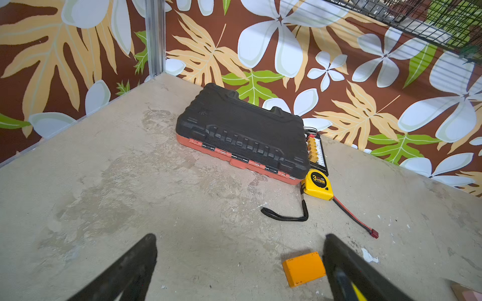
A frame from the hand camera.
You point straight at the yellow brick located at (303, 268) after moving 0.090m to the right and 0.155m down.
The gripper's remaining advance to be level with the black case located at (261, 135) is 0.255m.
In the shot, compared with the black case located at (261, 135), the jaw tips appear lower.
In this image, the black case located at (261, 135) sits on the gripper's right.
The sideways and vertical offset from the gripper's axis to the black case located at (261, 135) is 0.048m to the right and 0.043m down.
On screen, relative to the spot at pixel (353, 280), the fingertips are higher.
